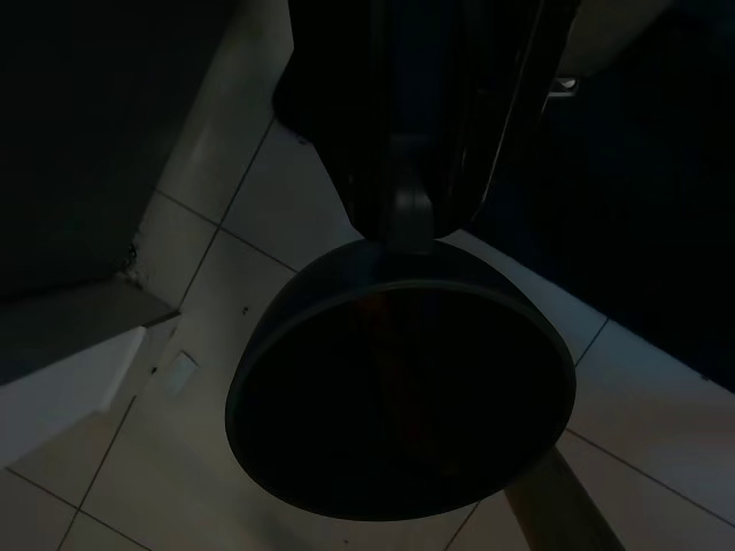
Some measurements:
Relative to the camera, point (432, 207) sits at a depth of 3.1 in.
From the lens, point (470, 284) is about 3.0 in away.
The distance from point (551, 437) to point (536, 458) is 0.3 in.
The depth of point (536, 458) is 4.3 in.
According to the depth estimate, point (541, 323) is 3.3 in from the camera.
